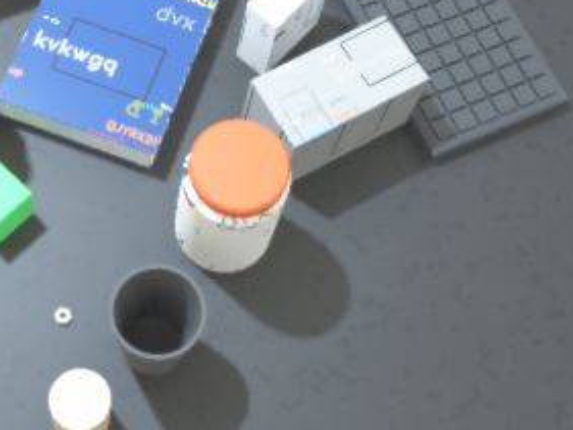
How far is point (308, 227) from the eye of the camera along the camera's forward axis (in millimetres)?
928

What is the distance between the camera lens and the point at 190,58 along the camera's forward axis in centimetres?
93.0

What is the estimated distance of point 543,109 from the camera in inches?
38.57

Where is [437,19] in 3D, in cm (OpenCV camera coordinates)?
(12.6, -16.3, 99.2)

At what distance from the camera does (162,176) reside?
3.036 ft

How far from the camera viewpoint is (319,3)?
950mm

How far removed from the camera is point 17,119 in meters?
0.922

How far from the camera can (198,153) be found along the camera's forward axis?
797 mm

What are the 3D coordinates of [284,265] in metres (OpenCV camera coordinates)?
(-0.002, 0.039, 0.914)

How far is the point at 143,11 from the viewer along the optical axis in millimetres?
939

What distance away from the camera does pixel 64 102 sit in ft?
2.955

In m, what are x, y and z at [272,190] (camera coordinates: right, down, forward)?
(-0.010, -0.016, 0.796)
